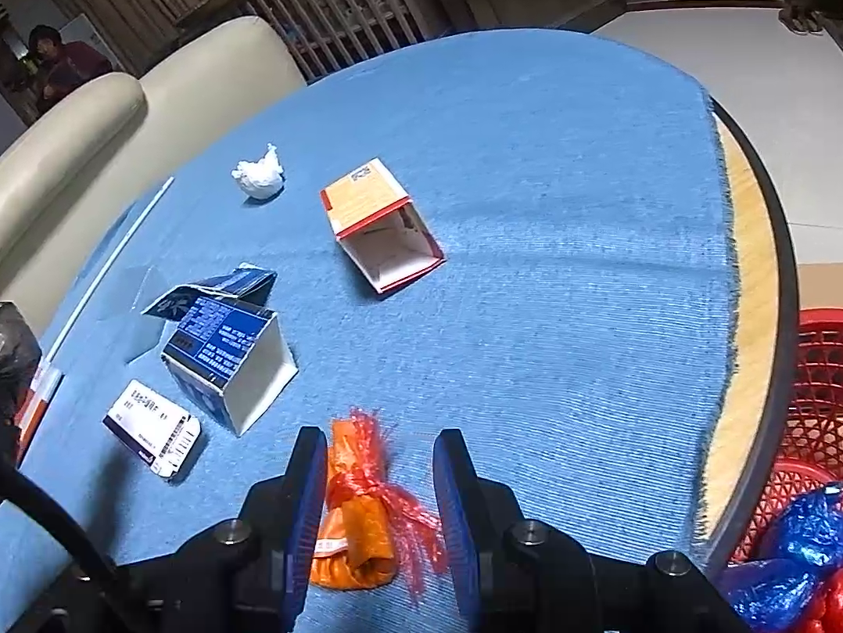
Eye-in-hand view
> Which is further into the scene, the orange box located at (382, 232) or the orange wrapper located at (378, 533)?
orange box
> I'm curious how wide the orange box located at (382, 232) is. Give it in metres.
0.046
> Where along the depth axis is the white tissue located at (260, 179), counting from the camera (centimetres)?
46.1
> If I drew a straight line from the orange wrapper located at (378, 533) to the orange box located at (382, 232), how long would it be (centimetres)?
16.5
